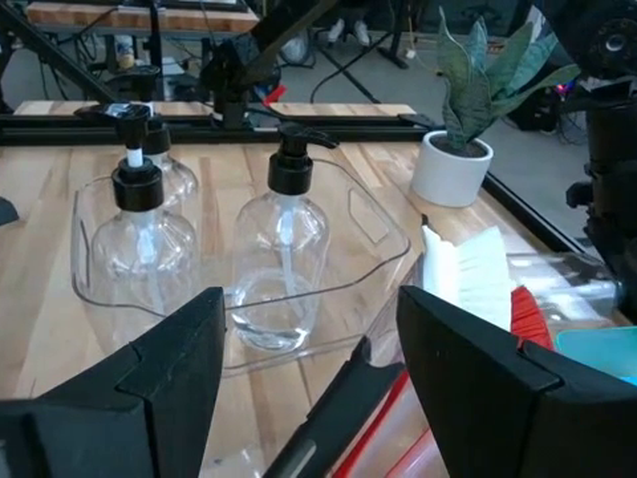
Which is farther out, the surface at (211,137) or the surface at (40,35)?
[1] the surface at (211,137)
[2] the surface at (40,35)
Answer:
1
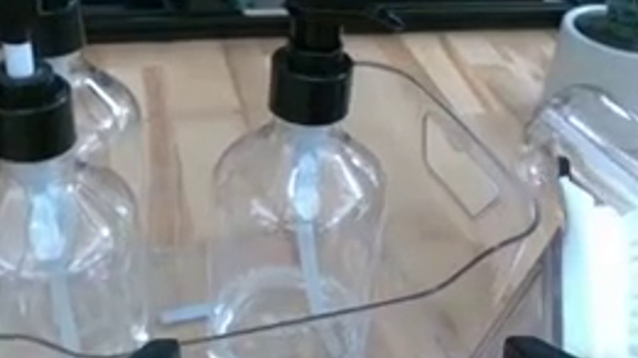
Which is farther out, the surface at (403,28) or the surface at (285,221)?
[1] the surface at (403,28)
[2] the surface at (285,221)
Answer:
1
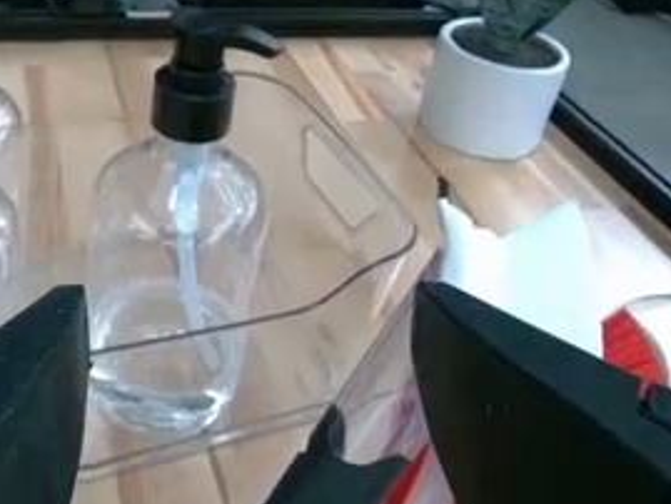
Which is farther out, the surface at (634,6) or the surface at (78,205)?
[1] the surface at (78,205)
[2] the surface at (634,6)
Answer:
2
